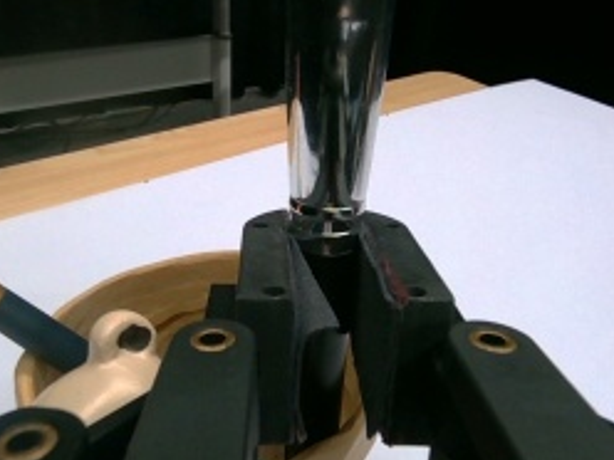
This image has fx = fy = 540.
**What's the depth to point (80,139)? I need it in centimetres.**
175.2 cm

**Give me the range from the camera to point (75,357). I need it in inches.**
3.8 in

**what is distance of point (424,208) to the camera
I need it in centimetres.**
32.0 cm

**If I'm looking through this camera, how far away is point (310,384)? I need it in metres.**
0.092 m

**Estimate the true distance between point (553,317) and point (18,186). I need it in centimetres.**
31.3 cm

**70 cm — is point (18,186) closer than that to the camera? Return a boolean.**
true

